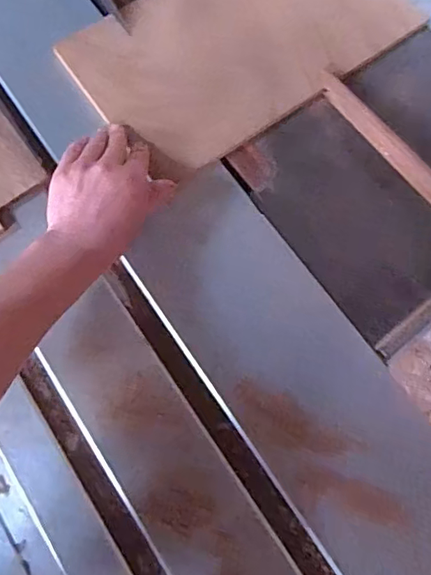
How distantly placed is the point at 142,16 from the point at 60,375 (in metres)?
0.388

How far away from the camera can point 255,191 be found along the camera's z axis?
1.650 feet

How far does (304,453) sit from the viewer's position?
0.472 metres

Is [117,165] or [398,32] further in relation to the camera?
[398,32]

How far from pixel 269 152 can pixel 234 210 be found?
7.9cm

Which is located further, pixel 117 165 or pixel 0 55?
pixel 0 55

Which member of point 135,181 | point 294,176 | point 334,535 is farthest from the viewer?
point 294,176

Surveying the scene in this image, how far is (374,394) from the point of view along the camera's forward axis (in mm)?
482

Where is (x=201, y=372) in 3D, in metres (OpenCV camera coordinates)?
(-0.015, 0.071, 0.471)

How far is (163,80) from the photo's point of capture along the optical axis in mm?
503

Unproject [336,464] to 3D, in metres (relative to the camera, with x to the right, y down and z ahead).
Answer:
(0.098, 0.143, 0.471)

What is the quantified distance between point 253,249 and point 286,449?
0.569 feet

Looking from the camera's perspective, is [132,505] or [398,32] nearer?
[132,505]

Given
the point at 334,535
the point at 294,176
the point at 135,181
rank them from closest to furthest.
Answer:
1. the point at 135,181
2. the point at 334,535
3. the point at 294,176

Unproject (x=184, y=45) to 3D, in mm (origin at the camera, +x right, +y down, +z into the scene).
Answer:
(-33, -266, 509)

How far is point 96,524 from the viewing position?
44.2 centimetres

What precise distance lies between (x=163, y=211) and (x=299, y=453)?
24.1 cm

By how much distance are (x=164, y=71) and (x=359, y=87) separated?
0.723ft

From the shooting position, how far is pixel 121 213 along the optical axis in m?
0.406

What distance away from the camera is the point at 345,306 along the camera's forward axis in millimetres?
494

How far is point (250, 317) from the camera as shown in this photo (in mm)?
479

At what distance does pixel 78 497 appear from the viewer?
444mm

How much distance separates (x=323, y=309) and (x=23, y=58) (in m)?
0.408
